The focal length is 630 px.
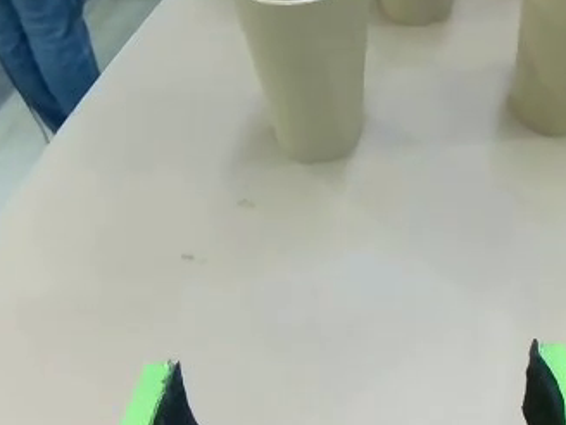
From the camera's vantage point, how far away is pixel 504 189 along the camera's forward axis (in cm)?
43.1

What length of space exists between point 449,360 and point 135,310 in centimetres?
21.0

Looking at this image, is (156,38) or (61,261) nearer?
(61,261)

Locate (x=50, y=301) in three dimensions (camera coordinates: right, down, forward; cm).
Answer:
(-16.7, 6.5, 42.8)

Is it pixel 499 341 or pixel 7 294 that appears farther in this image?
pixel 7 294

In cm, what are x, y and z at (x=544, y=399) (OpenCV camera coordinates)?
(5.5, 4.0, 12.2)

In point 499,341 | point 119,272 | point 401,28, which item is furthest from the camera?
point 401,28

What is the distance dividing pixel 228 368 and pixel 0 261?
0.20 metres

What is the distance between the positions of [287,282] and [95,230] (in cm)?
15.3

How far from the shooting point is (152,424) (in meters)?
0.12

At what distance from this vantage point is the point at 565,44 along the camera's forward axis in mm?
371

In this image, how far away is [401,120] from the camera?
47.7 cm

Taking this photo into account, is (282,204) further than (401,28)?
No

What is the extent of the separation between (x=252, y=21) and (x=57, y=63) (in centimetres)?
112.6

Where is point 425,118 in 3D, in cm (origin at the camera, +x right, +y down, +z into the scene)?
(11.1, -7.3, 47.4)

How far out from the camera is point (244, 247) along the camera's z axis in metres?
0.43

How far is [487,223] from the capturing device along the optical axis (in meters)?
0.42

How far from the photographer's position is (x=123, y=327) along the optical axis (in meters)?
0.41

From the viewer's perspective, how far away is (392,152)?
46.1 centimetres

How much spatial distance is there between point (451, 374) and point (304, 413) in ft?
0.30

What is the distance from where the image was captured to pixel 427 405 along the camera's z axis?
1.174 feet

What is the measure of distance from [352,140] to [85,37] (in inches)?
42.73

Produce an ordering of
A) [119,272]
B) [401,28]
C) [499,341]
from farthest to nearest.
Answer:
[401,28], [119,272], [499,341]
